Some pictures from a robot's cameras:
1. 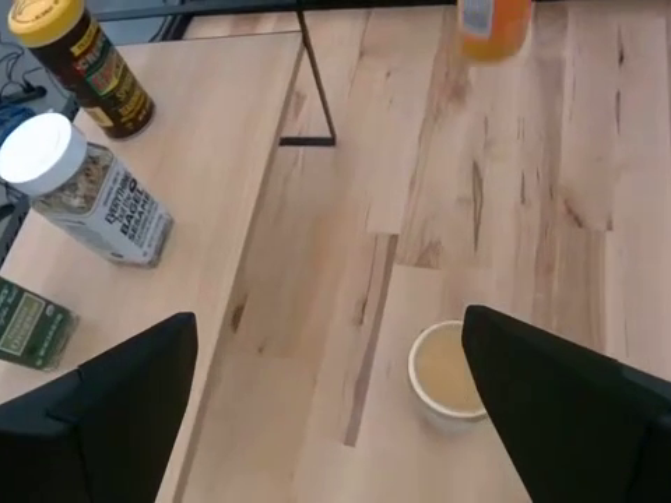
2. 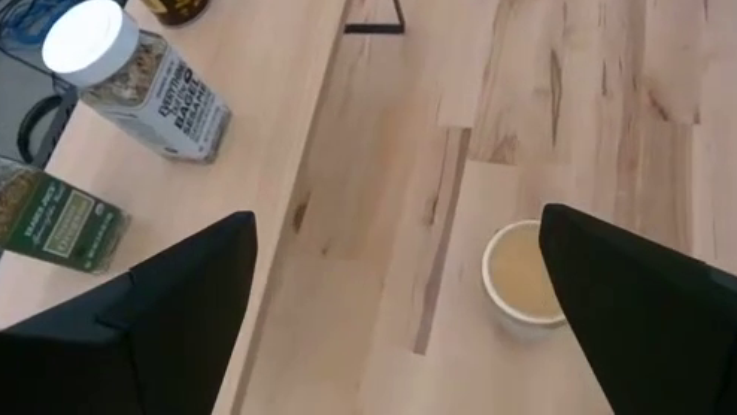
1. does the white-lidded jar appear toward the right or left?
left
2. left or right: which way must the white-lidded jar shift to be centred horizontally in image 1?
right
